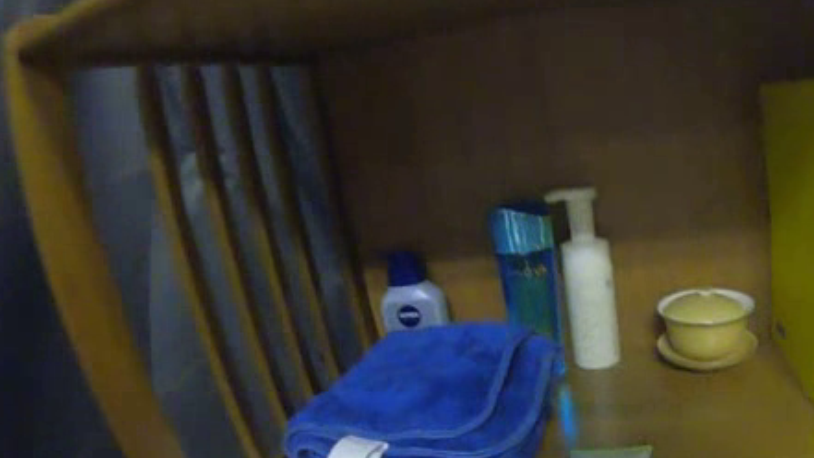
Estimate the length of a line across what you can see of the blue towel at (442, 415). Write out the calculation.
True size ≈ 20.1 cm
Endpoints: (286, 437), (547, 402)
Size in pixels = √((547 - 286)² + (437 - 402)²) = 263 px
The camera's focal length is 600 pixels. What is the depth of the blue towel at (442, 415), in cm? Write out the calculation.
Distance from the camera = focal length × true size / size in pixels = 600 × 20.1 / 263 = 45.9 cm
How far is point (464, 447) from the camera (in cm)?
40.2
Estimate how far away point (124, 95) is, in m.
0.86
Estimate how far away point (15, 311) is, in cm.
67.2
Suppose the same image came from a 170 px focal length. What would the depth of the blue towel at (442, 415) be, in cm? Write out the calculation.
Distance from the camera = focal length × true size / size in pixels = 170 × 20.1 / 263 = 13.0 cm
